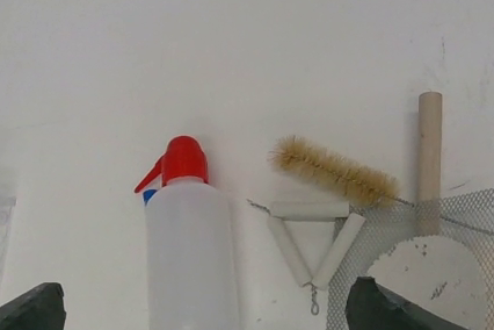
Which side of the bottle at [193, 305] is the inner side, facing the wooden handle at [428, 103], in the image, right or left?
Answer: right
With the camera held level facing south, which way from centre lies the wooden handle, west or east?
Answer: west
